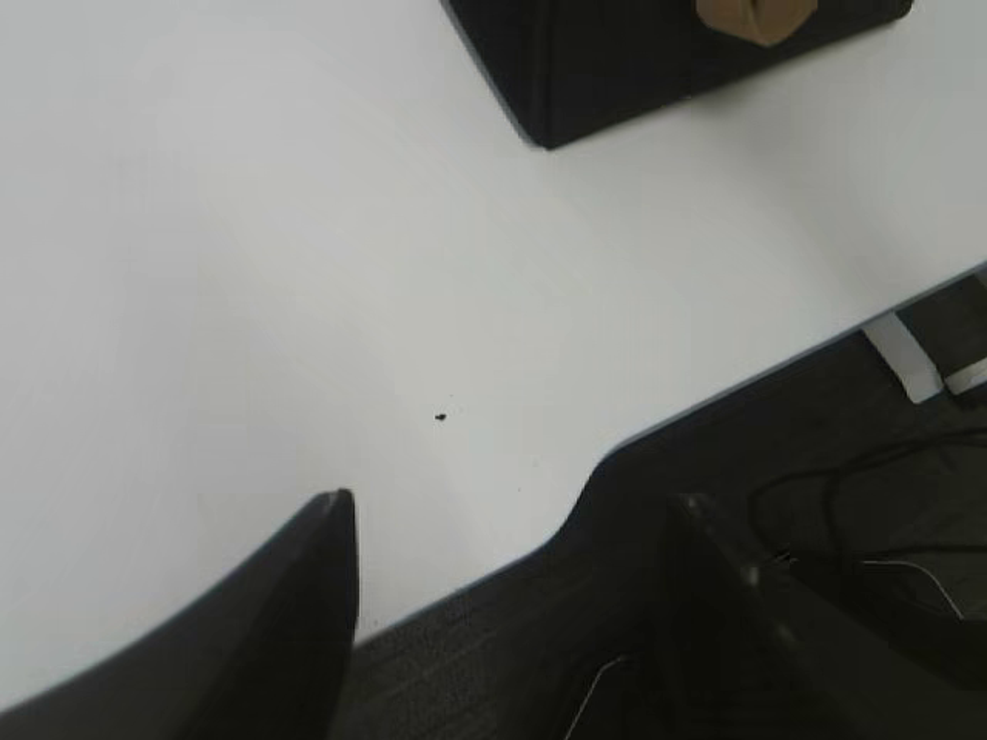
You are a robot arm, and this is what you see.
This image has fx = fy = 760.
forward reach from the gripper tips to the bag at (616, 60):
294 mm
end effector line-up move for the bag at (616, 60):
55 mm right, 68 mm up
